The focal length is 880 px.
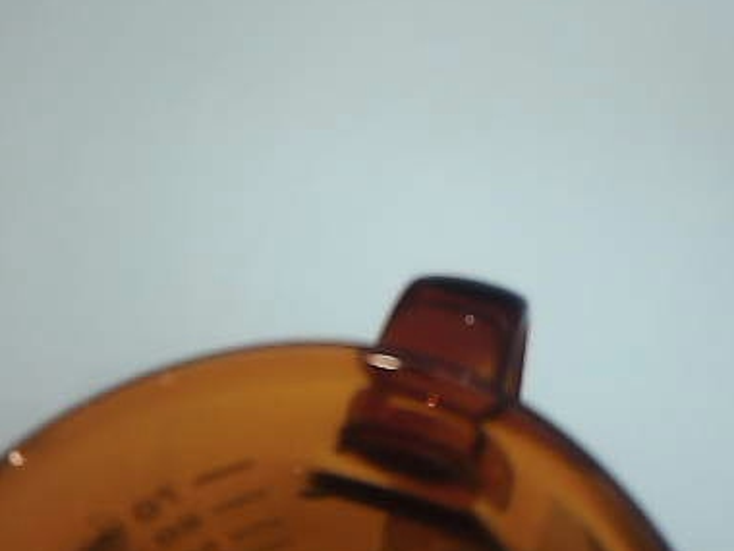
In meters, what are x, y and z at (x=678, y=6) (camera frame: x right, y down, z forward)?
(0.101, -0.087, 0.274)

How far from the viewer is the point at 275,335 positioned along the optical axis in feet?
0.721

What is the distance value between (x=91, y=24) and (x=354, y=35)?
0.095 metres

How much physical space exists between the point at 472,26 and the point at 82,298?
14.7 cm

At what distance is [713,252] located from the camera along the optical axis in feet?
0.704

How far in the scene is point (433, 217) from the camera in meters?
0.235

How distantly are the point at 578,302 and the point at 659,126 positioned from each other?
67 millimetres

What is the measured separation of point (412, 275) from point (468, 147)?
4.8 centimetres

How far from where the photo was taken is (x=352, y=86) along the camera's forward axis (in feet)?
0.894

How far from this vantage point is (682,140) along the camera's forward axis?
0.784ft

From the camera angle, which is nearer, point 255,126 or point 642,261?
point 642,261

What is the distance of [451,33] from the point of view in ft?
0.925

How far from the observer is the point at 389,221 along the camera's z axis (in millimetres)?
237

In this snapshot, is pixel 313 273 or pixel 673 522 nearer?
pixel 673 522

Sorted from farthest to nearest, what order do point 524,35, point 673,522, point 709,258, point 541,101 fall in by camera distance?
point 524,35
point 541,101
point 709,258
point 673,522

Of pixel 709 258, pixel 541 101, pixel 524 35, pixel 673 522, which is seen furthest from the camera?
pixel 524 35

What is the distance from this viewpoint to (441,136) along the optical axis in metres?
0.254

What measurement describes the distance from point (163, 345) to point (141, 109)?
0.092 meters

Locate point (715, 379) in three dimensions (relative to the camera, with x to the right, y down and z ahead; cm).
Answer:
(7.8, 2.3, 19.4)

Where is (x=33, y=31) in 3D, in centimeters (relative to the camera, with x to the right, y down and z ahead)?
(-11.6, -8.5, 31.3)

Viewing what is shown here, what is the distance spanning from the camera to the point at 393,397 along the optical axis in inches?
2.99

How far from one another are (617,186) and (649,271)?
29 millimetres

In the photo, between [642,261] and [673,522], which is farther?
[642,261]
